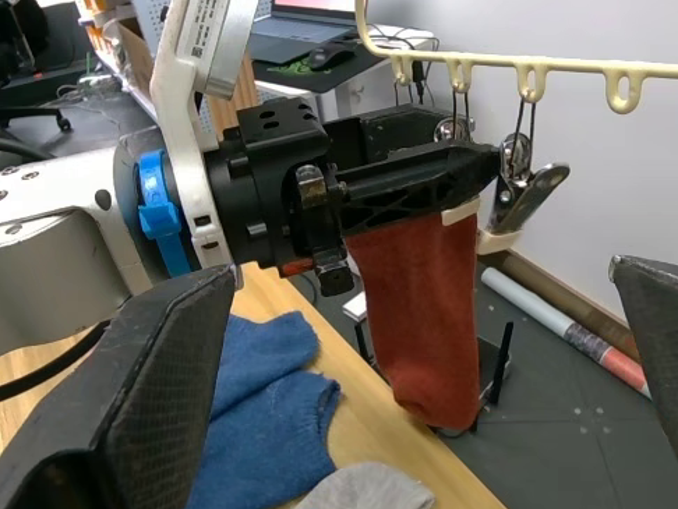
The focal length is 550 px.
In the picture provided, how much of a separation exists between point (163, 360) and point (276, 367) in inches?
13.96

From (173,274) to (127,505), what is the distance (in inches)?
5.46

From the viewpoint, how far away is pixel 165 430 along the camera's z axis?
7.3cm

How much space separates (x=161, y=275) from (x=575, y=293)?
1.126m

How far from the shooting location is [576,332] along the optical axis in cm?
114.3

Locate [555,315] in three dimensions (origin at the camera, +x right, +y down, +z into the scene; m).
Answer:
(0.482, 0.137, 1.189)

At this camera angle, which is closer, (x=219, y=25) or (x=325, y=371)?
(x=219, y=25)

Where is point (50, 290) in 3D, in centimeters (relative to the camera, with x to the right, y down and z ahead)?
(-9.4, 1.2, 18.8)

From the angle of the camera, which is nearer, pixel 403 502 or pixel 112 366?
pixel 112 366

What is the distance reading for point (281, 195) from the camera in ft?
0.605

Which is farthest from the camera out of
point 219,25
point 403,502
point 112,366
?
point 403,502

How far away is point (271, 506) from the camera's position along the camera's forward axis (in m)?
0.342

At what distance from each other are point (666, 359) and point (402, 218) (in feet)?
0.387

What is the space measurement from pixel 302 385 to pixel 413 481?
4.49 inches

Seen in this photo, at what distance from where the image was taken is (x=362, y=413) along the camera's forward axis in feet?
1.273

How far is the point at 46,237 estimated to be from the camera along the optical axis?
0.585ft

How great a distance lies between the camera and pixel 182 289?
3.46 inches

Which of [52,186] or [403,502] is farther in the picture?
[403,502]

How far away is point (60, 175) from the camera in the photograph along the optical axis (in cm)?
19.1

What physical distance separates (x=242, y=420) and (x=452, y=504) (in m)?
0.153

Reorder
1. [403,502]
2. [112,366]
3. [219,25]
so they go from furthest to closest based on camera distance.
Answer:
1. [403,502]
2. [219,25]
3. [112,366]

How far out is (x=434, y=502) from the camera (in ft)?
1.058

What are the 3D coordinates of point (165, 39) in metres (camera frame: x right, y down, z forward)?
(-0.054, -0.067, 0.171)
